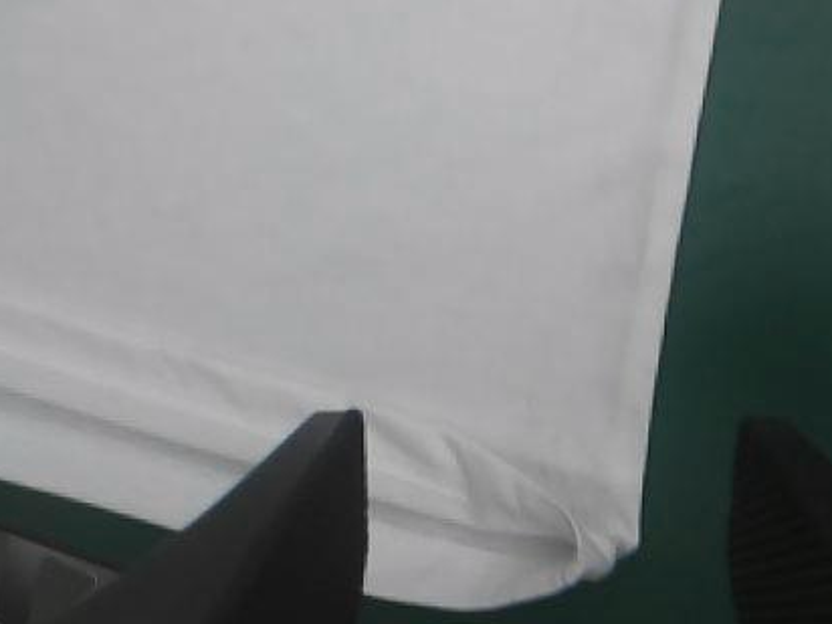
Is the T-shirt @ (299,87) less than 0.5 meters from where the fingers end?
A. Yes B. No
A
